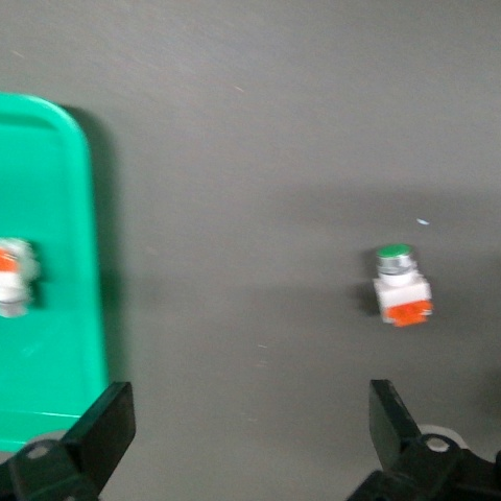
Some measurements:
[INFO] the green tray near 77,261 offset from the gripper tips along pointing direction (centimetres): 16.1
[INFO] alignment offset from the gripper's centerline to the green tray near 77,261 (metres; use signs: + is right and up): (-0.150, 0.043)
